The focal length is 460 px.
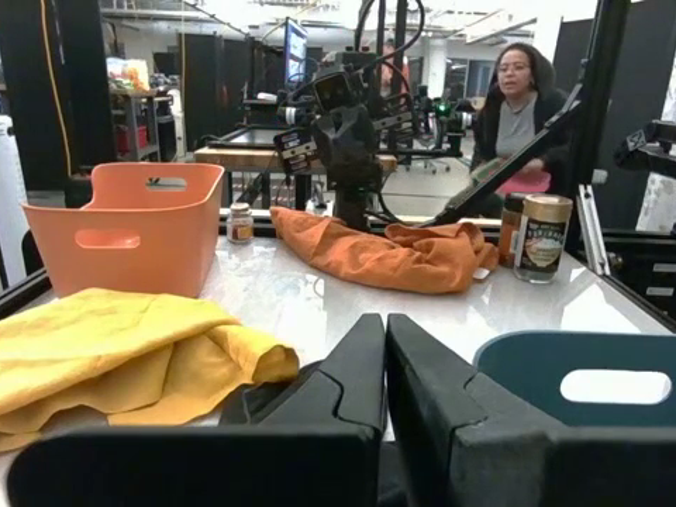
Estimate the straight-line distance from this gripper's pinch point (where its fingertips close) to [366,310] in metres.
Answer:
0.42

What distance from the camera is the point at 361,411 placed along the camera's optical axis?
6.1 cm

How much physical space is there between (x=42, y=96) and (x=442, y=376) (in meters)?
4.46

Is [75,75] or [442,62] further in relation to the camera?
[442,62]

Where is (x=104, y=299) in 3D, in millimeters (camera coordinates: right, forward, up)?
(-217, 426, -43)

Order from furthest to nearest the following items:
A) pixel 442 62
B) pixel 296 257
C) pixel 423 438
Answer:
pixel 442 62 → pixel 296 257 → pixel 423 438

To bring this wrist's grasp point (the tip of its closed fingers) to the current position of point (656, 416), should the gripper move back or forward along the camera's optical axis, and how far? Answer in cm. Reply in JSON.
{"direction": "forward", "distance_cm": 13.0}

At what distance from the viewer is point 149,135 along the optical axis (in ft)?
15.49

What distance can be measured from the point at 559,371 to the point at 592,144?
606 millimetres

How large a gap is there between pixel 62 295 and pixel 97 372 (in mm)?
196

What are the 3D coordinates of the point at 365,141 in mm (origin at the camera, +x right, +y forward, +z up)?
(34, 555, 136)

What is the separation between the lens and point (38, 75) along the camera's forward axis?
3587 mm

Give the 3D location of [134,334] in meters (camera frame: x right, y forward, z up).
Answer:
(-0.165, 0.372, -0.066)

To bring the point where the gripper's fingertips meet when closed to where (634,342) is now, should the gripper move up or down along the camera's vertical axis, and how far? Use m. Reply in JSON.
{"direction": "down", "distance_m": 0.026}

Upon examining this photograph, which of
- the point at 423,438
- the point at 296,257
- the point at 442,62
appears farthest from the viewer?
the point at 442,62

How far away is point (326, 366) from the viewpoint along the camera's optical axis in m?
0.08

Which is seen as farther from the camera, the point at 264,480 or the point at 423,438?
the point at 423,438

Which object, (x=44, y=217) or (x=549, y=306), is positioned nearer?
(x=44, y=217)

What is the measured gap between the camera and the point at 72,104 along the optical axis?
3622 mm

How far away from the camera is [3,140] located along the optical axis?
213.2 cm

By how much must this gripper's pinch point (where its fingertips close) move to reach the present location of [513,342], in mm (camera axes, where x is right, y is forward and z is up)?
(76, 117, -25)

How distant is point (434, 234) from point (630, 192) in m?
2.59

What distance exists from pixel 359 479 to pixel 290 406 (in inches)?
1.19

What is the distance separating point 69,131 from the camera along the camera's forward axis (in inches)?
145.09

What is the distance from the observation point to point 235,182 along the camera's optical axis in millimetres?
2303

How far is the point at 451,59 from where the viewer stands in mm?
4130

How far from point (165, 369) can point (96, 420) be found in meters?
0.06
